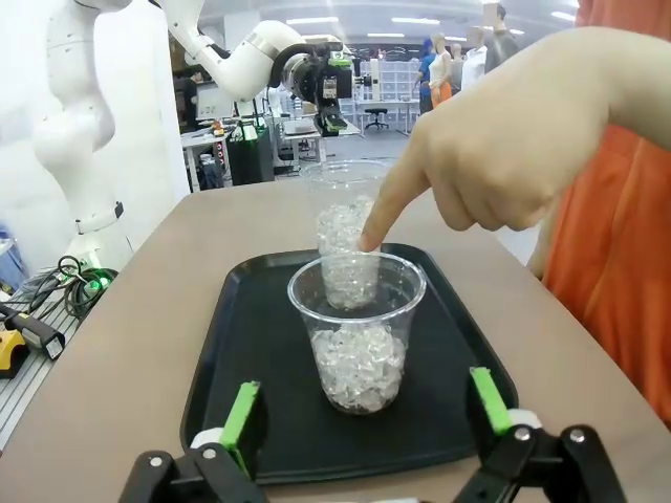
What's the camera's distance to the taller iced cup seen at (x=339, y=210)?
1) 36 cm
2) 16 cm
1)
So how far is the taller iced cup seen at (x=339, y=210) from the shorter iced cup seen at (x=360, y=334)?
1) 48 cm
2) 16 cm
3) 28 cm
2)
What's the distance to the shorter iced cup seen at (x=360, y=334) from the camera position?
1) 34 cm
2) 22 cm
2)
